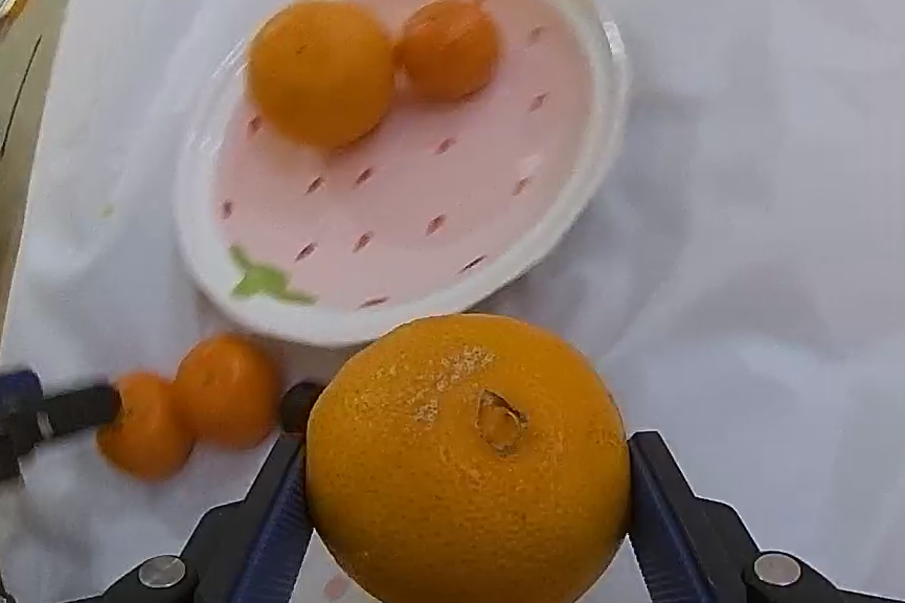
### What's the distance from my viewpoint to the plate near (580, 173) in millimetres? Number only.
215

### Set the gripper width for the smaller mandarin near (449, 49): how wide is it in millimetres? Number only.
44

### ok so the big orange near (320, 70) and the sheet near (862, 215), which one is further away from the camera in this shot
big orange

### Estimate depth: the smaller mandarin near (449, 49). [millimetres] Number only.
241

